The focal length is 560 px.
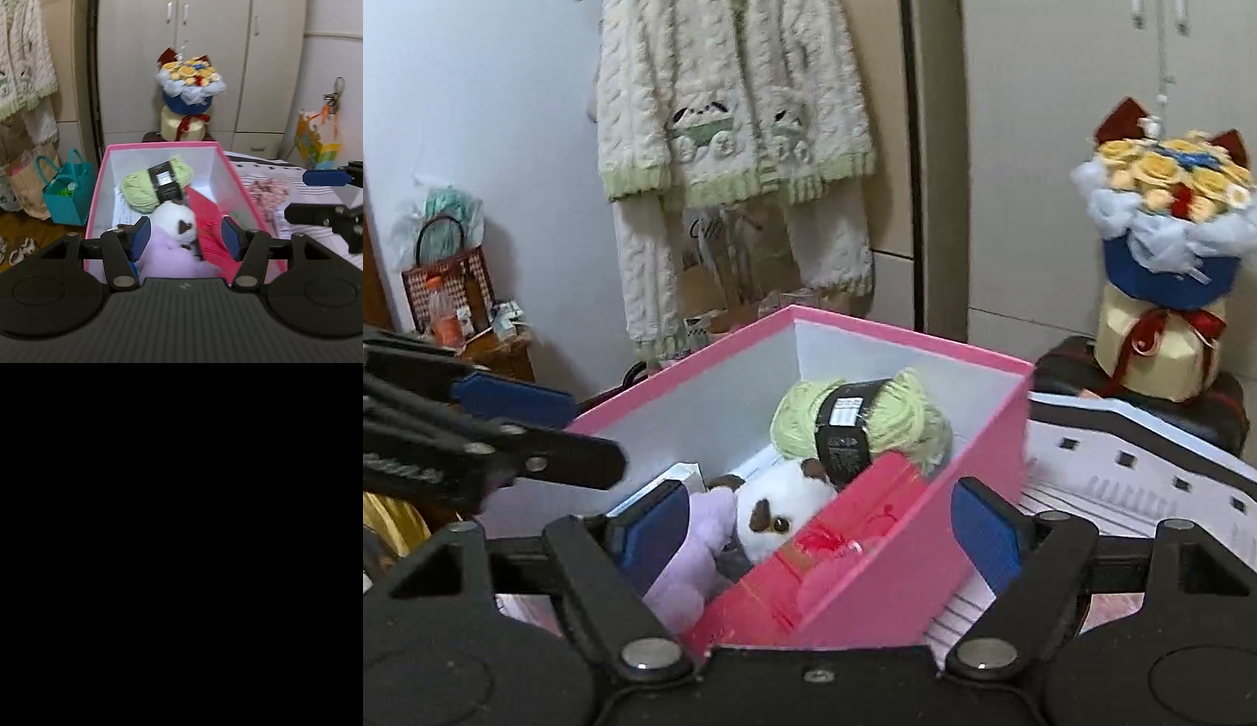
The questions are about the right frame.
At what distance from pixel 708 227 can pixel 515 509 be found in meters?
1.367

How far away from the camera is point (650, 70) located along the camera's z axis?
0.855 m

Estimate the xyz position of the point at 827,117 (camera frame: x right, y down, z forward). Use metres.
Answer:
(0.035, -0.488, 1.057)

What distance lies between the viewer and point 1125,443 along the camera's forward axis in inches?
16.64

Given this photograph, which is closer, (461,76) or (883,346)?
(883,346)

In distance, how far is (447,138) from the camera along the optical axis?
3.719 ft

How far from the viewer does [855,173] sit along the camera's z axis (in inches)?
42.87

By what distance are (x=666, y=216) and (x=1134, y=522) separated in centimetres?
93.6

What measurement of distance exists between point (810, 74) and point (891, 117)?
0.203 meters

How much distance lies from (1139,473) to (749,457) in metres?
0.314

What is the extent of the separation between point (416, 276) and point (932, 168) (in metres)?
1.223

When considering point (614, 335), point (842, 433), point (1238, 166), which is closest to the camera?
point (842, 433)

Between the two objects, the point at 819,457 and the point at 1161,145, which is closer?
the point at 819,457

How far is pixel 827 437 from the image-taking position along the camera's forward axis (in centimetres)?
36.6

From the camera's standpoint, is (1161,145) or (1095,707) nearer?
(1095,707)

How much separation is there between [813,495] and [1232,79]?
0.833 metres

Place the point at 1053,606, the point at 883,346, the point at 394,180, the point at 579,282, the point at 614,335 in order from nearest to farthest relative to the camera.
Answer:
the point at 1053,606
the point at 883,346
the point at 394,180
the point at 579,282
the point at 614,335

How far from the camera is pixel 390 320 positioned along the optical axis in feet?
3.846

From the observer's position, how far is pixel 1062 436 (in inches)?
17.70

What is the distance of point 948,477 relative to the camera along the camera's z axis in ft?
0.811

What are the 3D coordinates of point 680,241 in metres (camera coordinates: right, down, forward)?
(-0.261, -0.245, 1.107)

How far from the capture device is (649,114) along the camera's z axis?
0.874 m

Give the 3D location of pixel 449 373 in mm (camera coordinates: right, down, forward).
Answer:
(-152, 4, 204)
